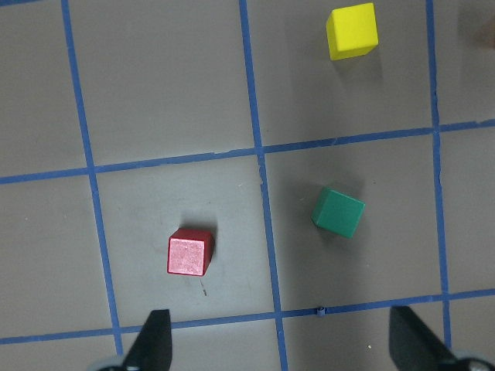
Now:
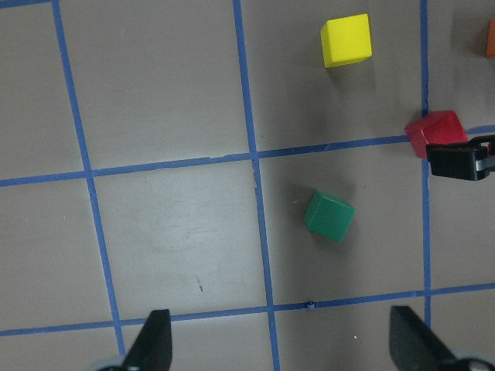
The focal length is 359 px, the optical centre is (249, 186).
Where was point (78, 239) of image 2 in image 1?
[78, 239]
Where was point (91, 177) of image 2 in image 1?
[94, 174]
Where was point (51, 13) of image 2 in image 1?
[60, 9]
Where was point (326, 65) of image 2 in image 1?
[332, 57]
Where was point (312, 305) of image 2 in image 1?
[323, 311]
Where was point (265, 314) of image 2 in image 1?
[273, 320]
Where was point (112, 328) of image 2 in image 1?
[112, 336]
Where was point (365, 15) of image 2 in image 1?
[371, 4]
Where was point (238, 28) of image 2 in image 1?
[243, 23]
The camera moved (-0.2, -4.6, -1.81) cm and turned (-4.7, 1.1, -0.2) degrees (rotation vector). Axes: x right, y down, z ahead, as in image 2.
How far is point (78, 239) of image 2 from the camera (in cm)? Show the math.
In image 1: (78, 239)
Lens distortion: small
With the camera's turn undone = (78, 239) rotated by (4.7, -1.1, 0.2) degrees = (71, 209)
Shift in y = 209 - 239 = -30 px
Pixels from centre = 209 - 186 = 23 px
Depth = (focal length · move down - pixels from centre · move ahead) / shift = (359 · (-4.6) - 23 · (-1.81)) / (-30) = (-1651.4 - (-41.63)) / (-30) = -1609.77 / (-30) = 53.7 cm
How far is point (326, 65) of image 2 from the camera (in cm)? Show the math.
In image 1: (332, 57)
Lens distortion: small
With the camera's turn undone = (332, 57) rotated by (4.7, -1.1, 0.2) degrees = (328, 24)
Shift in y = 24 - 65 = -41 px
Pixels from centre = 24 - 186 = -162 px
Depth = (focal length · move down - pixels from centre · move ahead) / shift = (359 · (-4.6) - (-162) · (-1.81)) / (-41) = (-1651.4 - 293.22) / (-41) = -1944.62 / (-41) = 47.4 cm
